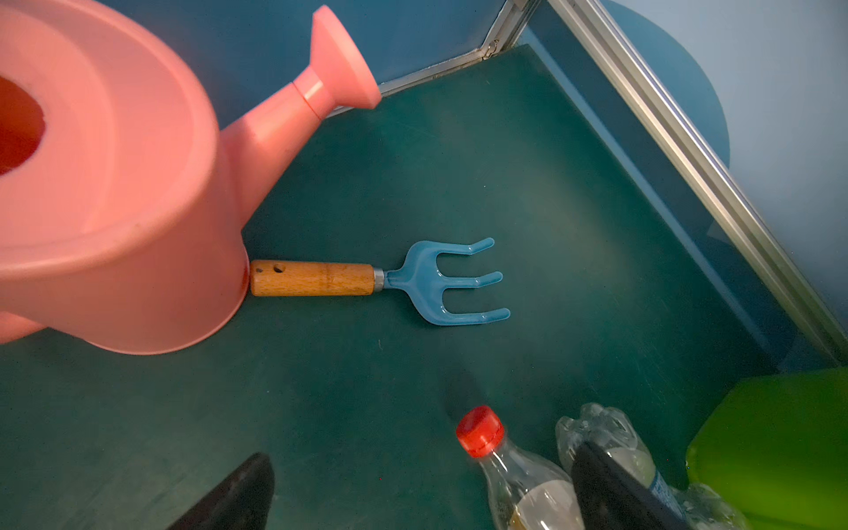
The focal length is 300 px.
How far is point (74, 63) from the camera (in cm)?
8.8
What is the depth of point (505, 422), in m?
0.244
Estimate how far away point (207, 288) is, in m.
0.139
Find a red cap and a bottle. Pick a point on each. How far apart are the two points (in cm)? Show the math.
Red cap: pixel (481, 427), depth ≈ 19.1 cm
Bottle: pixel (531, 488), depth ≈ 18.7 cm
Gap across the image ≈ 4.6 cm
Depth gap = 19.1 - 18.7 = 0.4 cm
Distance = √(gap across the image² + depth gap²) = √(4.6² + 0.4²) = 4.6 cm
